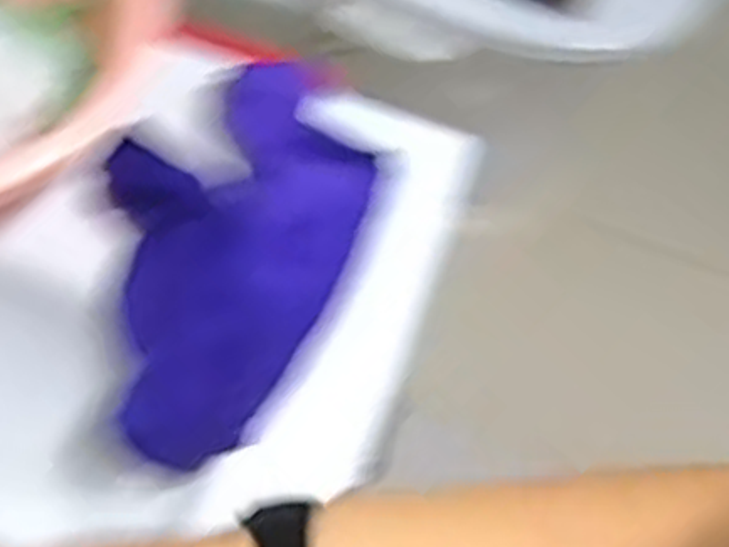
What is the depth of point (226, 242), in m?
0.633
